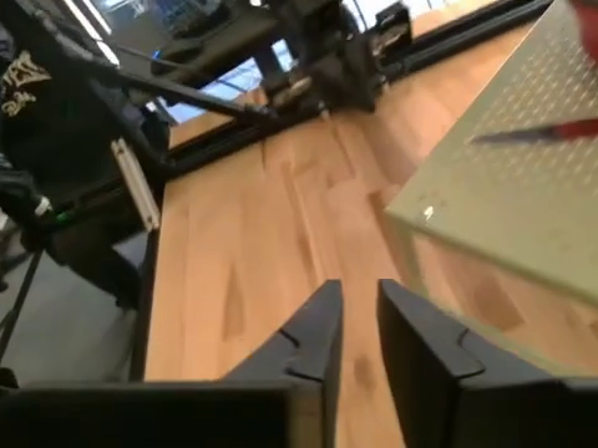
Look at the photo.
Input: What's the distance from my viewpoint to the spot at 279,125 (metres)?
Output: Roughly 0.694 m.
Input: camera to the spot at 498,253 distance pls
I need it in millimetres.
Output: Close to 233 mm.
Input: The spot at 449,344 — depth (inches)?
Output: It's about 2.6 in away.
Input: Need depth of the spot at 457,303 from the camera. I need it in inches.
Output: The depth is 15.1 in.
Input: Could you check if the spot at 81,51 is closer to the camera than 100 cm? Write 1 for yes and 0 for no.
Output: 1
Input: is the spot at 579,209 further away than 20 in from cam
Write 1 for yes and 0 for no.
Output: 0
